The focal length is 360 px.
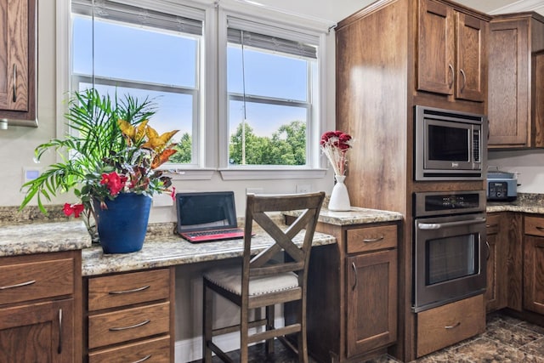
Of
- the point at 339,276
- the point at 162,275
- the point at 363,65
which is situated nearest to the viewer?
the point at 162,275

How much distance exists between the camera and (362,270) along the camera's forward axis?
2197 millimetres

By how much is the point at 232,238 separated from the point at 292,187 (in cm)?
80

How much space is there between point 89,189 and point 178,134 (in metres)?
0.86

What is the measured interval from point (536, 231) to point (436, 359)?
4.37 ft

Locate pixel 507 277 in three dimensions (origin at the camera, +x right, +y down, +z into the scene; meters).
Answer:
(1.93, 0.79, 2.98)

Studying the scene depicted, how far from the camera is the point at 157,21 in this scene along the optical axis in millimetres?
2277

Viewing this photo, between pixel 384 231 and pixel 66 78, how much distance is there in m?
2.07

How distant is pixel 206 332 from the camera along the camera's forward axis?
210 centimetres

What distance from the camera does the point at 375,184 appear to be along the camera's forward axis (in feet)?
8.27

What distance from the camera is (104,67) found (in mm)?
2174

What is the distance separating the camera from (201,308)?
2365 millimetres

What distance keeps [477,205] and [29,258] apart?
270cm

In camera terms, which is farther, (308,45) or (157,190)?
(308,45)

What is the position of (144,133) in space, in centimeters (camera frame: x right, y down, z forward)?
(-61, -23, 173)

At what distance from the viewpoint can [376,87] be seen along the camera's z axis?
2502 millimetres

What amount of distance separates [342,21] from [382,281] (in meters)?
1.95

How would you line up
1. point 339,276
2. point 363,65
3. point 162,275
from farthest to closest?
point 363,65 > point 339,276 > point 162,275

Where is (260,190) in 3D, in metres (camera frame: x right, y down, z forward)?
(-0.08, 0.07, 2.57)

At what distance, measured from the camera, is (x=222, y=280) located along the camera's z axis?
196 cm

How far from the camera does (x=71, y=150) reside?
2.05 metres

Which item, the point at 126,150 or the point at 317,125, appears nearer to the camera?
the point at 126,150

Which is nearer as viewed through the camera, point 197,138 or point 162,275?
point 162,275
